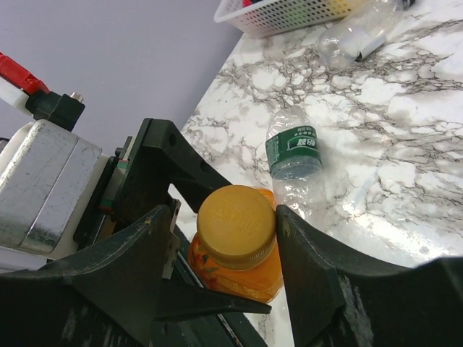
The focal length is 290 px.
Pulled directly away from the camera, would the orange cap near (236, 220) lead the way ahead of the green label near (291, 153)?
No.
If fog creeps into the image from the bottom edge, which of the green label near (291, 153) or the orange cap near (236, 220) is swallowed first?
The orange cap.
Subtracting the camera distance of the orange cap near (236, 220) from that of the green label near (291, 153), is the result positive or negative?
Positive.
